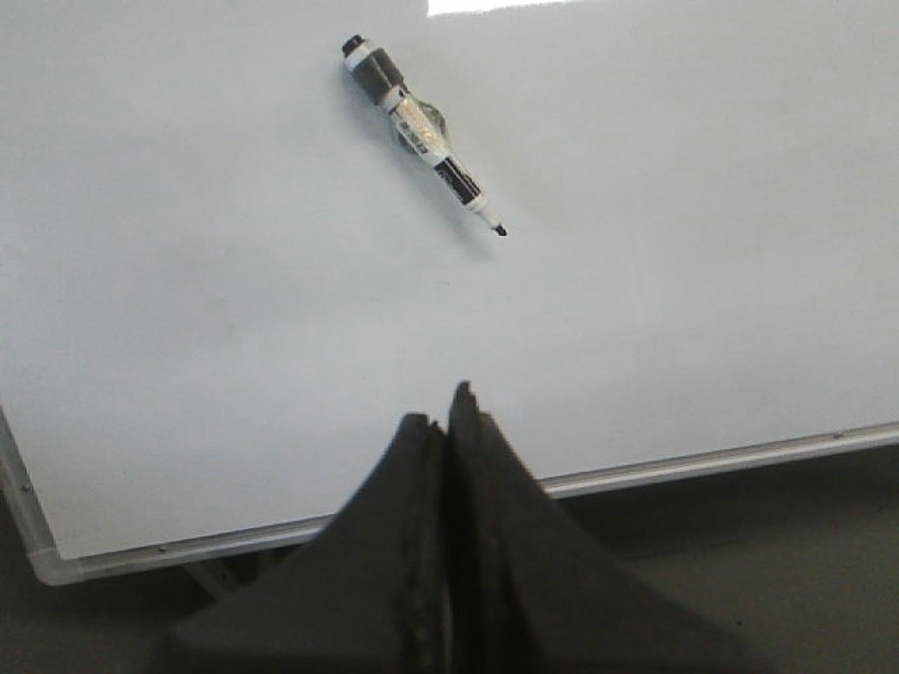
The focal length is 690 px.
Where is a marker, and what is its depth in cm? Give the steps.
Pixel: (370, 63)
Endpoints: (351, 40), (493, 230)
Span in pixels = √((493 - 351)² + (230 - 40)²) = 237 px
Actual span ≈ 13.0 cm
Depth = focal length × actual span / span in pixels = 690 × 13.0 / 237 = 37.8 cm
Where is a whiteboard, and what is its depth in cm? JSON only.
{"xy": [242, 281], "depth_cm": 42.8}
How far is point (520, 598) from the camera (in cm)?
6.6
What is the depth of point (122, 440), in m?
0.456
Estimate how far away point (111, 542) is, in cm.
48.3
